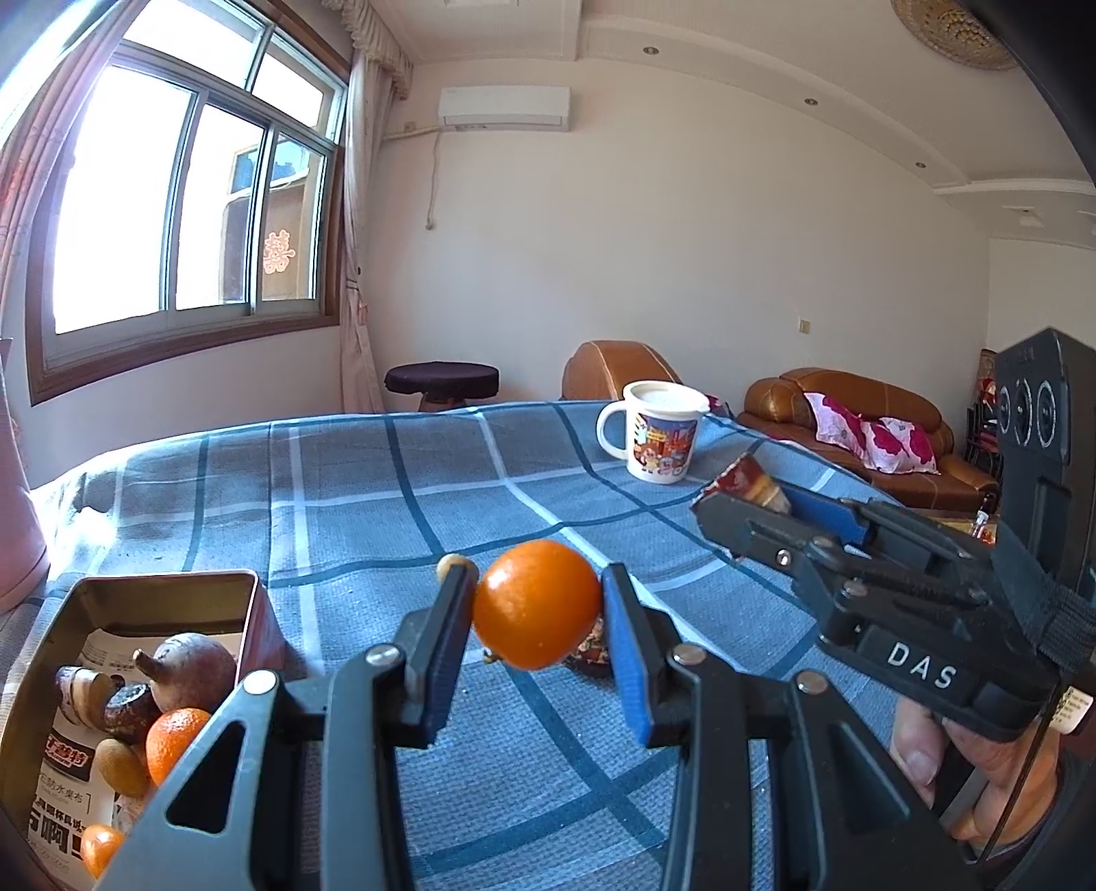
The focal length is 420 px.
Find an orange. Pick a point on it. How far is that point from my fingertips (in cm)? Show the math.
Where the fingertips would meet: at (535, 578), depth ≈ 13.1 cm
Orange: at (538, 598), depth ≈ 10.8 cm
Forward = object depth - fingertip depth = 10.8 - 13.1 = -2.3 cm
Right of the fingertips ≈ 0.1 cm
Down from the fingertips ≈ 0.0 cm
Total distance = sqrt(forward^2 + right^2 + down^2) = sqrt((-2.3)^2 + 0.1^2 + 0.0^2) = 2.3 cm
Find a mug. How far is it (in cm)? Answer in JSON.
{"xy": [664, 412], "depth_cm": 42.3}
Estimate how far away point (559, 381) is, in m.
2.532
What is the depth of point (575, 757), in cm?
15.8
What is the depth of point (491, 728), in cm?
17.0
